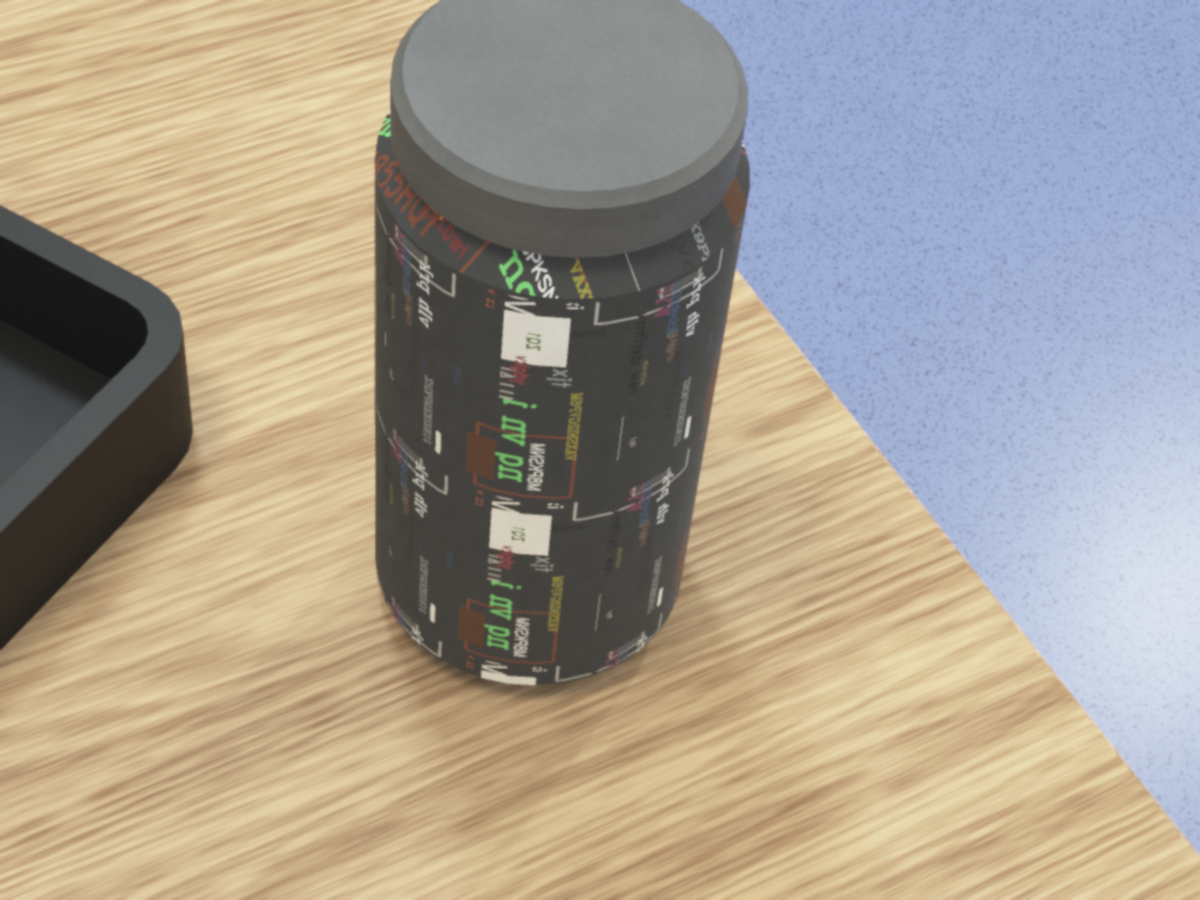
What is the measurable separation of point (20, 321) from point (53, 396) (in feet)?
0.07

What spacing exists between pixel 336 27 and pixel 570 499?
227mm

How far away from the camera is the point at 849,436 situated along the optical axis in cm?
51.5

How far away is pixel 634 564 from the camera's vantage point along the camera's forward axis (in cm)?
43.7

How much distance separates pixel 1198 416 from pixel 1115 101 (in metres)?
0.29

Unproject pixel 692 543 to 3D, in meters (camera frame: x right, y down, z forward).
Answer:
(0.020, 0.020, 0.492)

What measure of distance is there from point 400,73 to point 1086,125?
1227mm

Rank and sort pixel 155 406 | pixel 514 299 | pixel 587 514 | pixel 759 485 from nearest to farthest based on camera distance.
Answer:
1. pixel 514 299
2. pixel 587 514
3. pixel 155 406
4. pixel 759 485

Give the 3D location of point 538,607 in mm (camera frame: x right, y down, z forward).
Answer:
(-12, 31, 437)

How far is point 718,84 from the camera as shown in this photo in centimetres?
37.7

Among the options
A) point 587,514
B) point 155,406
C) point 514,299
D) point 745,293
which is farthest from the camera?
point 745,293

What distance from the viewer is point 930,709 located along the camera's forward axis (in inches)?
18.47

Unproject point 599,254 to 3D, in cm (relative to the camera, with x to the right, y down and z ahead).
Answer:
(0.0, -3.2, 36.7)

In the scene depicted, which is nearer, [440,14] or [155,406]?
[440,14]

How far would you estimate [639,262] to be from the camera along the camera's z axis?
1.223 ft

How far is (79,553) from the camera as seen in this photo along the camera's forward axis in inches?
18.59

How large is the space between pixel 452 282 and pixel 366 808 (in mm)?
122

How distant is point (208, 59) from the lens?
58.1cm

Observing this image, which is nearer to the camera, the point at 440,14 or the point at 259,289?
the point at 440,14

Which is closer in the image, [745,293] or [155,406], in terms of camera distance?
[155,406]

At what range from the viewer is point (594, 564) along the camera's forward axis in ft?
1.41

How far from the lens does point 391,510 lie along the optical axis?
1.448 ft

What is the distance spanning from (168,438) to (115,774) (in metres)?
0.08
